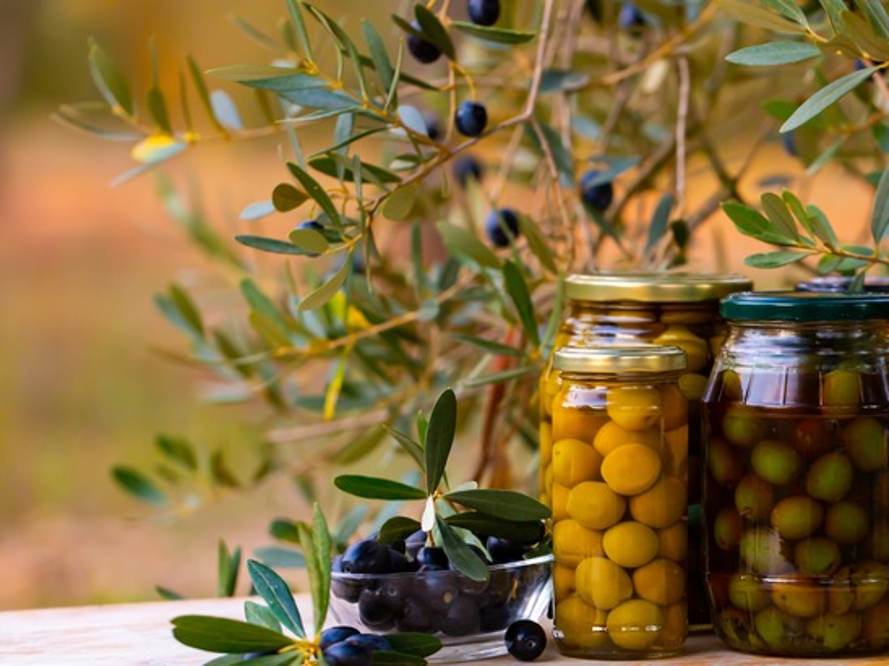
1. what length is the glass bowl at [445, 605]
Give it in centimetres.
9.2 cm.
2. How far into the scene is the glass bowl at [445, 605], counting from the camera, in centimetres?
98.7 cm.
